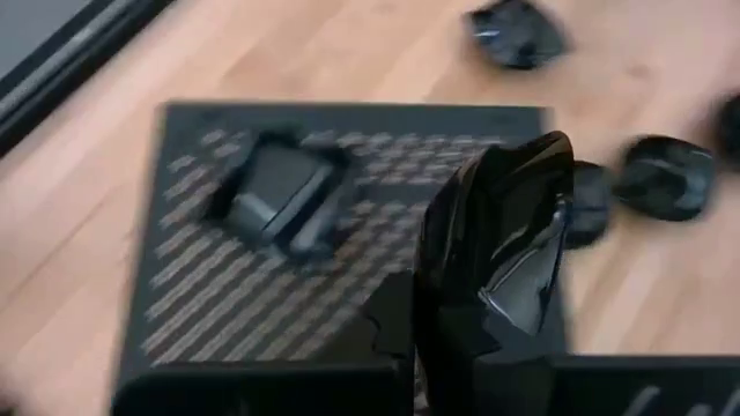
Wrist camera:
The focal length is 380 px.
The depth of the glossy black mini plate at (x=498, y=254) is 0.092 meters.
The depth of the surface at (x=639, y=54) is 0.411 meters.
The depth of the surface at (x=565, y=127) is 0.387 meters.
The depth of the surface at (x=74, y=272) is 0.345 meters.
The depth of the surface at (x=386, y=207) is 0.206 meters.
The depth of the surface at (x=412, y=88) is 0.398 meters.
